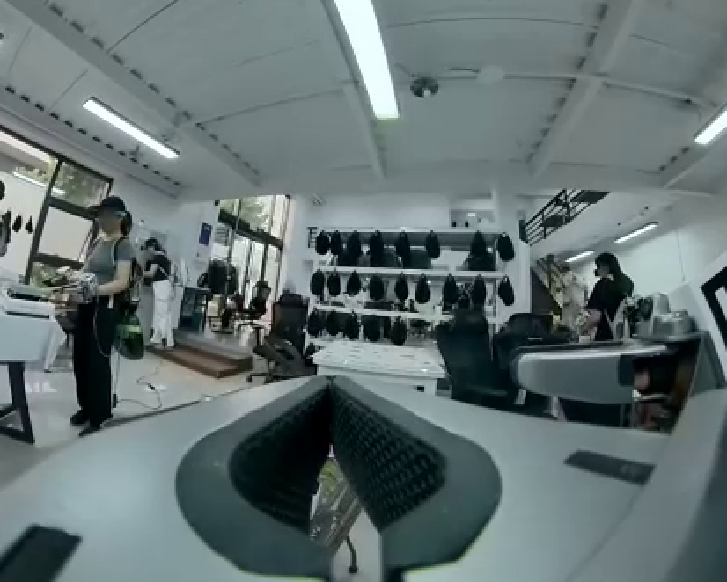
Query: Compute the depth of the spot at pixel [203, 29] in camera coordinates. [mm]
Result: Approximately 1133 millimeters.
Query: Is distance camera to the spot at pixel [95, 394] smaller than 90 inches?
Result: Yes
